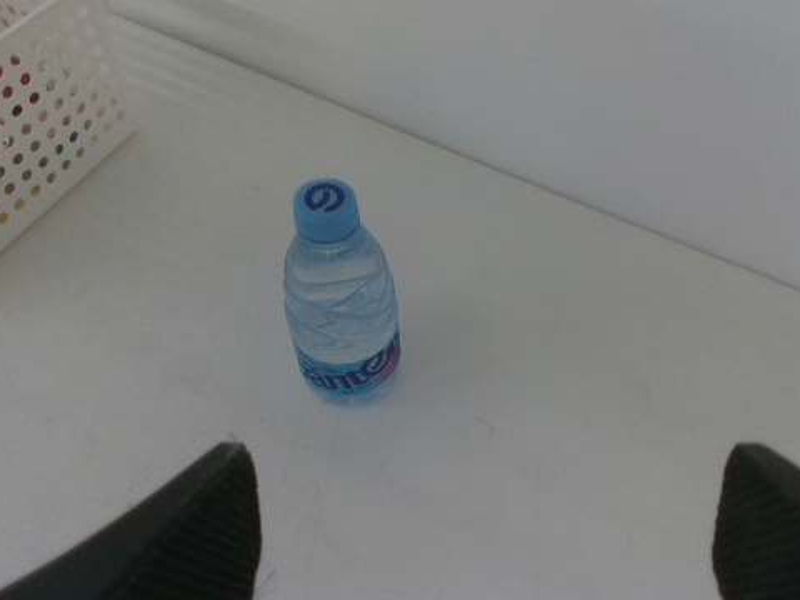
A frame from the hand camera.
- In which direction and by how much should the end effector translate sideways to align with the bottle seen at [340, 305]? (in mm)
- left by 63 mm
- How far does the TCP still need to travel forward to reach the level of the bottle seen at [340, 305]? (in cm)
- approx. 27.8 cm
